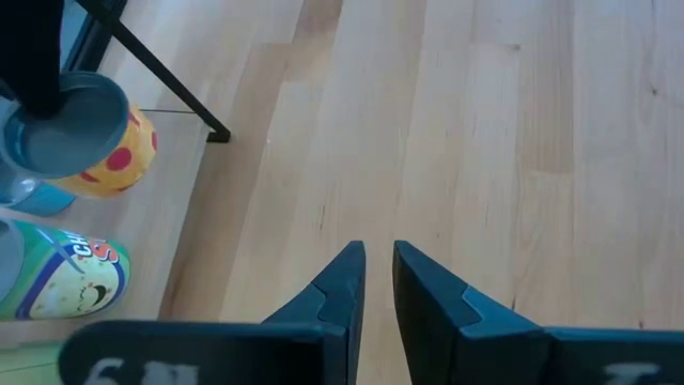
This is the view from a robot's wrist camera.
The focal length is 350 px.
How far does pixel x=125, y=103 lie from the point of view of this shot? A rough figure will do. Reply in plain English.
Estimated at 187 mm.
Which would the camera see as farther away: pixel x=241, y=49 or pixel x=663, y=113? Reply in plain English.
The farther one is pixel x=241, y=49.
Which one is closer up, pixel x=372, y=213 or pixel x=254, y=27? Reply in plain English.
It's pixel x=372, y=213.
What is the distance between the camera and pixel x=32, y=85? A rough figure will do. Reply in plain English.
Depth: 173 mm.
what depth is pixel x=133, y=197 at
A rough figure will do. Reply in plain English.
It's about 302 mm away.
